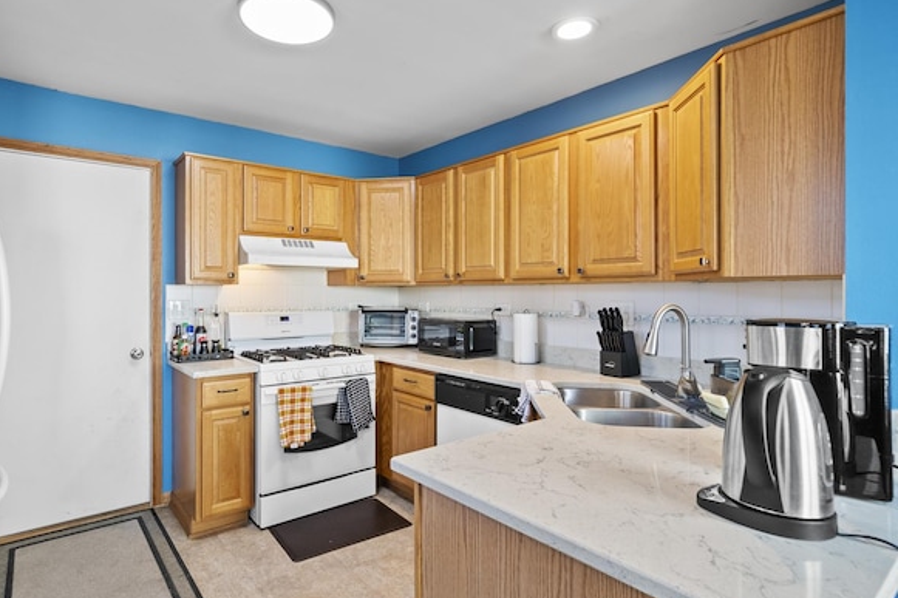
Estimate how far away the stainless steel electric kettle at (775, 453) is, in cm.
90.9
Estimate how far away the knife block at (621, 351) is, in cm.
261.7
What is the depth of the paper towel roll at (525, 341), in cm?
307.4
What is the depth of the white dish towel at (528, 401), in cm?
232.2
